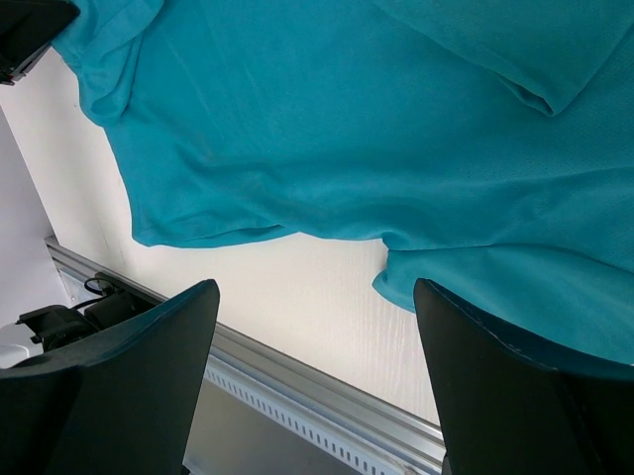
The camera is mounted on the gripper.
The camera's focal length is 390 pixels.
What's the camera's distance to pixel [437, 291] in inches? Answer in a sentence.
The camera sees pixel [437, 291] at a depth of 4.9 inches.

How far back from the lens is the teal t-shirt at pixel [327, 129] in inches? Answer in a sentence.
Seen from the camera, the teal t-shirt at pixel [327, 129] lies at a depth of 10.5 inches.

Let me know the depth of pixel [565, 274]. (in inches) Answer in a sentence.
Pixel [565, 274] has a depth from the camera of 7.9 inches.

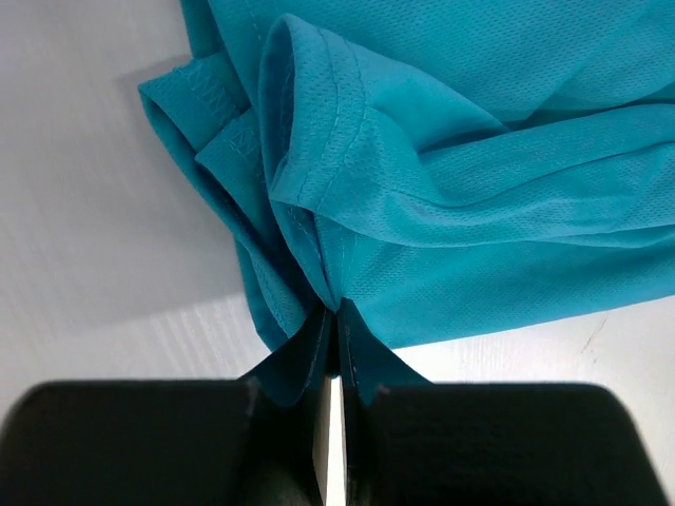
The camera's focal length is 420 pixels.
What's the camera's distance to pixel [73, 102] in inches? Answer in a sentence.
The camera sees pixel [73, 102] at a depth of 5.0 inches.

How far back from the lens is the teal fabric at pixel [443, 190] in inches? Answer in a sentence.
Seen from the camera, the teal fabric at pixel [443, 190] lies at a depth of 5.0 inches.

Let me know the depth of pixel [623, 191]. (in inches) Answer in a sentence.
Pixel [623, 191] has a depth from the camera of 5.7 inches.

